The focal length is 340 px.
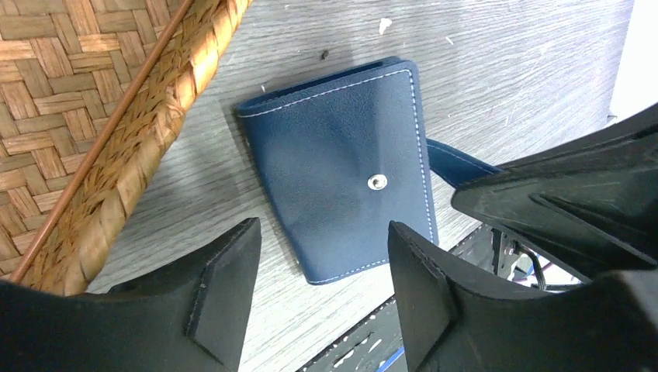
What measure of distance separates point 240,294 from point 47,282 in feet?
0.18

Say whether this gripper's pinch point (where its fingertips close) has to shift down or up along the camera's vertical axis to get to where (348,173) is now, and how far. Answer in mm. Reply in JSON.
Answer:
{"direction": "up", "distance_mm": 25}

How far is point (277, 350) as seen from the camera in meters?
0.20

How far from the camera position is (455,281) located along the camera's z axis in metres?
0.08

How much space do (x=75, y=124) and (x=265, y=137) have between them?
64 millimetres

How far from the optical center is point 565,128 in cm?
41.7

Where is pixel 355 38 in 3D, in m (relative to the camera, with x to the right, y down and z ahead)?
(0.014, -0.078, 0.175)

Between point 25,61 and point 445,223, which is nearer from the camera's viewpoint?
point 25,61

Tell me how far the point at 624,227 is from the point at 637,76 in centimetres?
53.7

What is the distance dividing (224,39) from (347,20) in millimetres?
112

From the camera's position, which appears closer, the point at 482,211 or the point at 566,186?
the point at 566,186

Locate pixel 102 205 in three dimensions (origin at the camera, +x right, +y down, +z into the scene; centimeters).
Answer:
(-4.8, 0.4, 7.0)

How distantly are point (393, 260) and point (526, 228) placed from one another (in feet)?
0.23

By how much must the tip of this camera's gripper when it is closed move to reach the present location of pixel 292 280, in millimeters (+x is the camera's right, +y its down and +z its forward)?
(-17, 35, 42)

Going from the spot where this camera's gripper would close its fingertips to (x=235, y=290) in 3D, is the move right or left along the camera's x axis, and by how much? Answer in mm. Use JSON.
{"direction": "left", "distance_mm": 28}

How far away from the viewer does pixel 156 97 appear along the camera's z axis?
0.272 ft

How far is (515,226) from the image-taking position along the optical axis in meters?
0.16

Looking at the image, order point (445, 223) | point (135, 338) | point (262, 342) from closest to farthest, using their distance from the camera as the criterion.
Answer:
point (135, 338), point (262, 342), point (445, 223)

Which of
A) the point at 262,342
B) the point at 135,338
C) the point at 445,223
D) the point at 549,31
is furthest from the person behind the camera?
the point at 549,31

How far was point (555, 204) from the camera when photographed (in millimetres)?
144

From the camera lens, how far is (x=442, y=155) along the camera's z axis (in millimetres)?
174

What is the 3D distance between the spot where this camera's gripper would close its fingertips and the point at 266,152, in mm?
41

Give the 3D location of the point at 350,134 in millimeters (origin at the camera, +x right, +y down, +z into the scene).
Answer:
(9, -22, 143)

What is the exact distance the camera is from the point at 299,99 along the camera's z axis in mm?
134

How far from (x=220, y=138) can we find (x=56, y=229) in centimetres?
6.5

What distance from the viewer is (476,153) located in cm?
28.9
